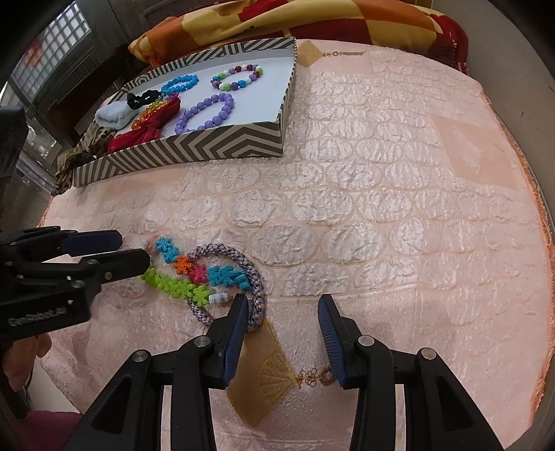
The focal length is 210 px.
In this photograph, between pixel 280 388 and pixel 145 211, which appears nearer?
pixel 280 388

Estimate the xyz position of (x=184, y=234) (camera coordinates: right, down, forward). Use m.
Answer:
(-0.071, -0.008, 0.147)

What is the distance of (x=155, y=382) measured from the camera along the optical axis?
60 mm

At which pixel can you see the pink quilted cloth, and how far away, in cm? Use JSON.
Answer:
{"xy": [381, 207], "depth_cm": 13.7}

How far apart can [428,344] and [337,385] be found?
0.213 feet

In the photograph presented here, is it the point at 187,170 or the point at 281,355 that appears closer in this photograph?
the point at 281,355

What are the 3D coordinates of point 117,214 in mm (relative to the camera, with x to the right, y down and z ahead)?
(-160, -30, 165)

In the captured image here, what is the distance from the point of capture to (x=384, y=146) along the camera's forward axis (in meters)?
0.155

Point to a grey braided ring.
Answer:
(250,277)

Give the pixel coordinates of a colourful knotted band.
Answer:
[194, 271]

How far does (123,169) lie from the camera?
0.569 ft

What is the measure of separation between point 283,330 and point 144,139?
212 millimetres

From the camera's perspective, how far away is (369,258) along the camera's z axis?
12.7 centimetres

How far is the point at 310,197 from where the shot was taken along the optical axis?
145 millimetres

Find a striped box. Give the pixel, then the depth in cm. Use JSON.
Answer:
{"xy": [222, 146], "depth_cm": 14.7}

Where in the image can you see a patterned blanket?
(312, 20)

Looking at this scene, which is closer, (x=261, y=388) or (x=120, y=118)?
(x=261, y=388)

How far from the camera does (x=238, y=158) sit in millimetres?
164

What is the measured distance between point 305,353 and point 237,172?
138mm

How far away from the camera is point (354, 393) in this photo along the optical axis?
0.100m

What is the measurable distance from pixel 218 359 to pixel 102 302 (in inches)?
5.91

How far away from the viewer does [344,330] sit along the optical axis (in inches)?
3.32
